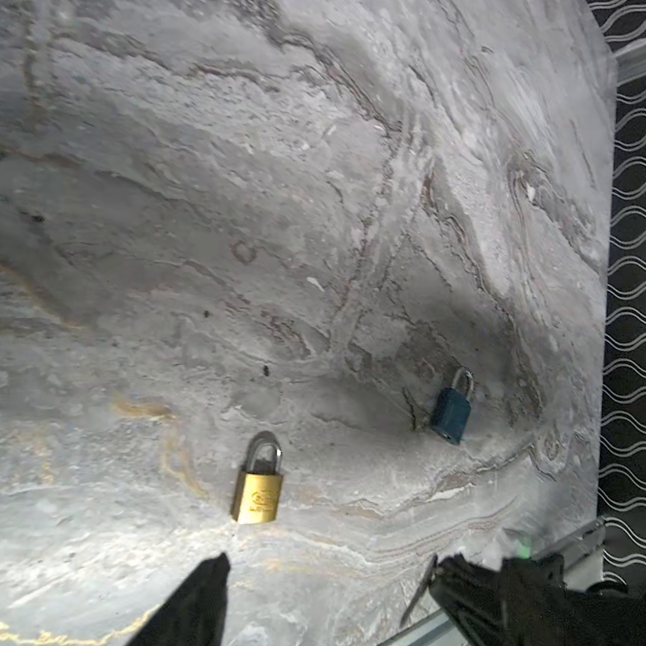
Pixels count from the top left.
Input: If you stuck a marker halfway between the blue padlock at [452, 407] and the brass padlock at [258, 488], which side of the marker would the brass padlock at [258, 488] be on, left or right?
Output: Left.
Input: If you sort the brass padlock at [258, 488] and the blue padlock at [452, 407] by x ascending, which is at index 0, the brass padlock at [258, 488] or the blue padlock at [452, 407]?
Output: The brass padlock.
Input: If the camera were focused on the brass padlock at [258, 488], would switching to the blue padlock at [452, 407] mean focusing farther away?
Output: Yes.
